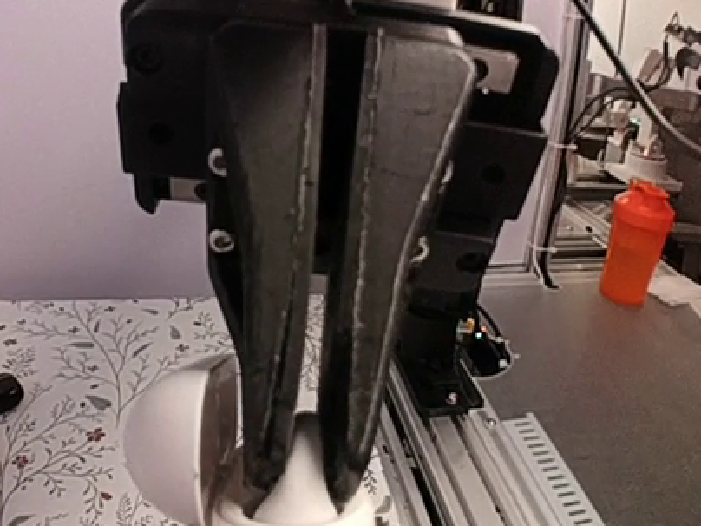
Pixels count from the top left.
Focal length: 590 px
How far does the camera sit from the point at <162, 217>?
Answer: 0.733 meters.
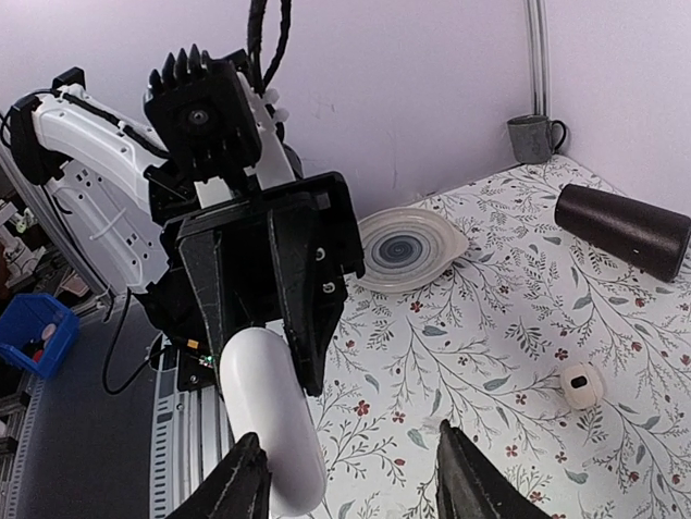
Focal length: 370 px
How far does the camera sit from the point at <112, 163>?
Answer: 0.277 meters.
